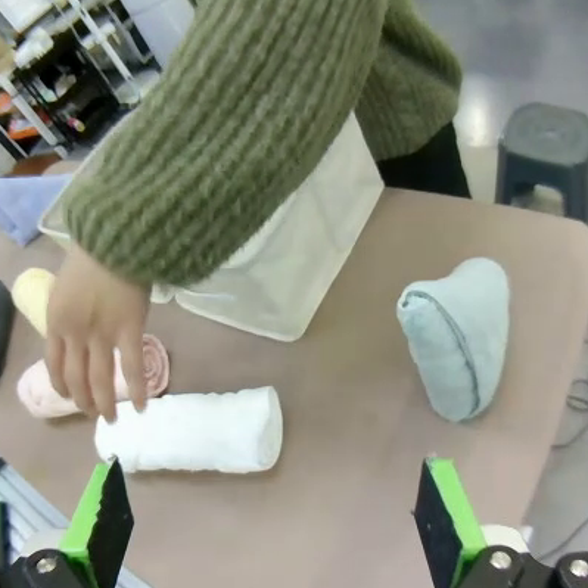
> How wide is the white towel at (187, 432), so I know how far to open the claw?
roughly 3.3 in
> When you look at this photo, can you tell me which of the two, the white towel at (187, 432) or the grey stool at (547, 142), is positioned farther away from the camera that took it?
The grey stool lies farther out.
